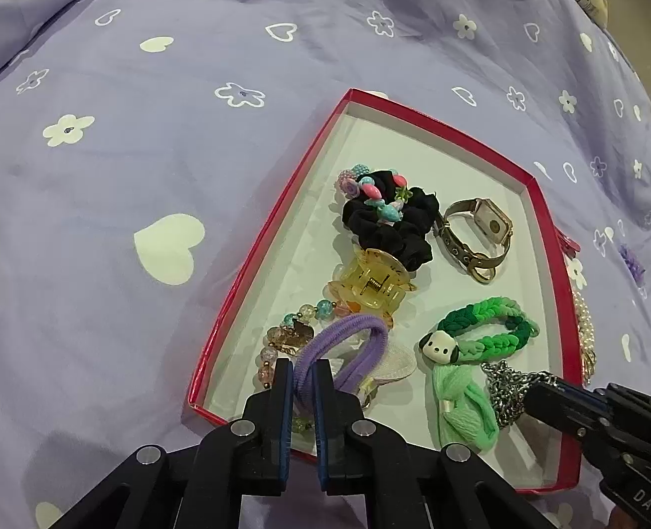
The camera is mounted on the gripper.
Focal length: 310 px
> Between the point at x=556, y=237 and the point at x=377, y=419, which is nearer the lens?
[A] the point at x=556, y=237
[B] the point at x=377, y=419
B
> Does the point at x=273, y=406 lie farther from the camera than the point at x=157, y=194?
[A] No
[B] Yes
A
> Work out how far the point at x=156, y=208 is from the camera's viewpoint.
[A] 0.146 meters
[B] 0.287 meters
A
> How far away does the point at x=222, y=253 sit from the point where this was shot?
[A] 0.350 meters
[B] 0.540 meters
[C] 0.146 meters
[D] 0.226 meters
C
